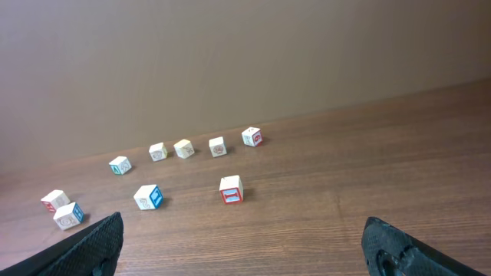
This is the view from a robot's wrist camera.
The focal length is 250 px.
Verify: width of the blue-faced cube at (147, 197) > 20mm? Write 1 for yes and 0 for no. 1
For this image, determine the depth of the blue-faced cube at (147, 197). The blue-faced cube at (147, 197) sits about 407mm away.
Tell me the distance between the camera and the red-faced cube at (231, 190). 378mm or so.
